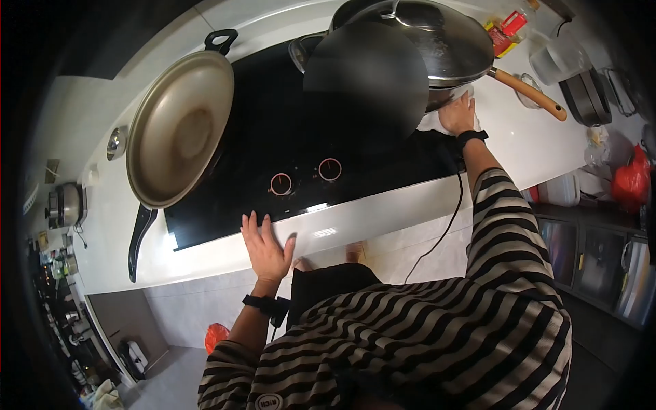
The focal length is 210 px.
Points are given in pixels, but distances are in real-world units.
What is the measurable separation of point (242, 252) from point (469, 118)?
1.978 feet

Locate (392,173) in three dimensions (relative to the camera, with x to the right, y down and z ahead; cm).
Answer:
(12.5, -11.2, 51.9)

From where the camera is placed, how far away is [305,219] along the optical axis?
429 millimetres

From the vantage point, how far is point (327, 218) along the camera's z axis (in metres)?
0.43

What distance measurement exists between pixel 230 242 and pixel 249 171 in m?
0.21

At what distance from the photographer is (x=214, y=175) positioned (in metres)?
0.49

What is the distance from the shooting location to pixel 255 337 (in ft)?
1.00

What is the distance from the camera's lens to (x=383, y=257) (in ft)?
4.02

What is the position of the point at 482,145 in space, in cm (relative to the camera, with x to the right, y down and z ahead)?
(25.0, -12.9, 30.2)

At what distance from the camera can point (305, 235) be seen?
17.02 inches

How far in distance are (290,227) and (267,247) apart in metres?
0.07

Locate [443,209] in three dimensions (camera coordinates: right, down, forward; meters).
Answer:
(0.222, -0.017, 0.427)

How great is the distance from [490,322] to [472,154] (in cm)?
28.0

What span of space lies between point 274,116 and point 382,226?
16.21 inches

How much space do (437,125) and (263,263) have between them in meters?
0.47

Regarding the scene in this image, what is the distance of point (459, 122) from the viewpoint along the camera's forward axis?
1.165ft

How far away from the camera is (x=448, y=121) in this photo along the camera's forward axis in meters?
0.37

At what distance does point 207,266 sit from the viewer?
44.9 cm
